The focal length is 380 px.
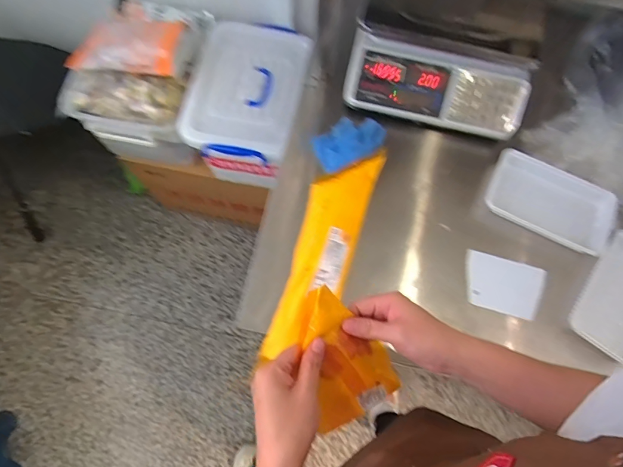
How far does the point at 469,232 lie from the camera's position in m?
0.69

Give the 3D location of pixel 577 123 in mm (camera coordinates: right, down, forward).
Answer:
(487, -201, 705)

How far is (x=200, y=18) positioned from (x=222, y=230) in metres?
0.75

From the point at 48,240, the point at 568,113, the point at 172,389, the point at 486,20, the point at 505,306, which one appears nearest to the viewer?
the point at 505,306

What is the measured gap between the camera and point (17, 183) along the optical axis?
1493mm

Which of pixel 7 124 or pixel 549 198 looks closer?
pixel 549 198

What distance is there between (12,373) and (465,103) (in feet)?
5.40

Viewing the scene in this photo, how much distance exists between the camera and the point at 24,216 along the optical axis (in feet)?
4.84

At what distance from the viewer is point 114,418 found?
51.09 inches

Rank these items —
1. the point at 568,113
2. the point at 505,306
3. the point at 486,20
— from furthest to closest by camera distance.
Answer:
the point at 486,20 > the point at 568,113 > the point at 505,306

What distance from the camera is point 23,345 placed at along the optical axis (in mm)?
1369

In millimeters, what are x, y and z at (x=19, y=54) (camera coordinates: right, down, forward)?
(-960, -588, 1269)

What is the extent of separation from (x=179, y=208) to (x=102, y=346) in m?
0.57

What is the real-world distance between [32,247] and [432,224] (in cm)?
150.7

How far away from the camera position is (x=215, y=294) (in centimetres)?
144.2

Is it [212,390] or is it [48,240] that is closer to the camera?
[212,390]

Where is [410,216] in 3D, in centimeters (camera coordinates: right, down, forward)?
(19.3, -3.2, 75.1)

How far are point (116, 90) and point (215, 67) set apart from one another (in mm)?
249

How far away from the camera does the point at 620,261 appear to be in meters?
0.66

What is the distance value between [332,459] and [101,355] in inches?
34.71

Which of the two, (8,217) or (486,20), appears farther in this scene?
(8,217)

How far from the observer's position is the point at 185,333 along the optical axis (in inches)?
54.98

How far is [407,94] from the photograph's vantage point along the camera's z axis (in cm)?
72.1
